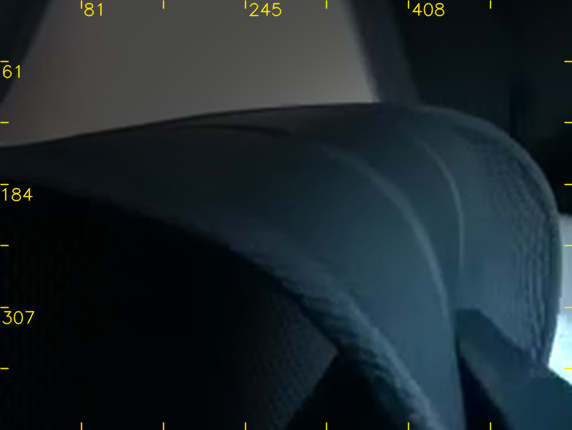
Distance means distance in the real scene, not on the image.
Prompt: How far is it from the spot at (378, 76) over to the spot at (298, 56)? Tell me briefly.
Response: roughly 4.0 cm

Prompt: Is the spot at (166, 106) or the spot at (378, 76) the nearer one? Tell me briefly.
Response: The spot at (166, 106) is in front.

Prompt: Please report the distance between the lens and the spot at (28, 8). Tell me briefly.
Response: Roughly 21.8 cm.

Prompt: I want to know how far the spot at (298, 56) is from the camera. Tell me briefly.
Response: It's 29.9 cm away.

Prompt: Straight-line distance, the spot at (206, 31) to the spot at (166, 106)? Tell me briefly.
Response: Around 3.2 cm, point to point.

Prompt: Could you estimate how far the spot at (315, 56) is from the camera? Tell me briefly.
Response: Approximately 30.4 cm.

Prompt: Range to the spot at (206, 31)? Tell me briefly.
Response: 27.7 cm or so.

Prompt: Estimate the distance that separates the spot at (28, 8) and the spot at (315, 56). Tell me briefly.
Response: Roughly 11.7 cm.

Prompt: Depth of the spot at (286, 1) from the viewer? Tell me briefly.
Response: It's 29.8 cm away.

